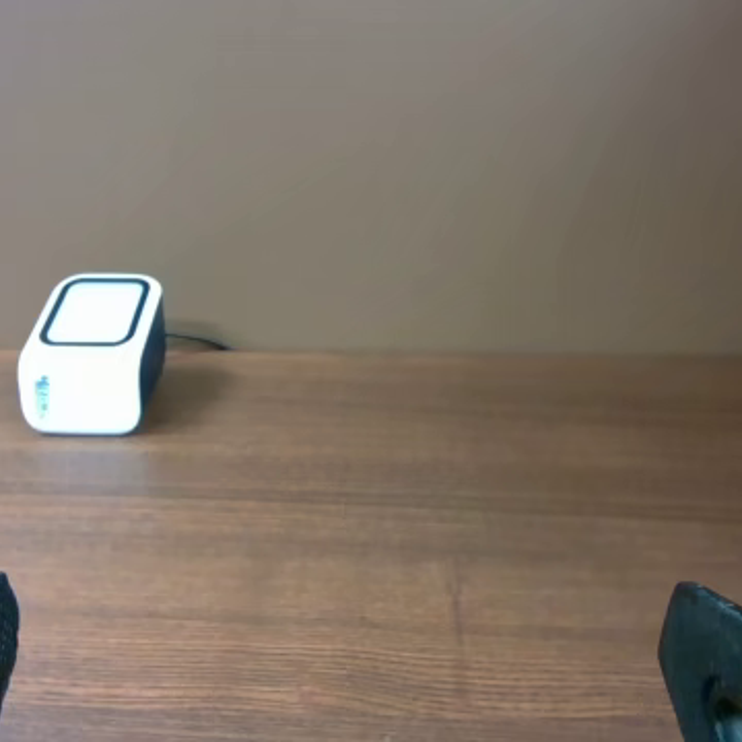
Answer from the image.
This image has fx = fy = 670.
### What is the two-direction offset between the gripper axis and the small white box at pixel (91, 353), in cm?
18 cm left and 12 cm down

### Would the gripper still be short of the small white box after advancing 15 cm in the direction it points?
yes

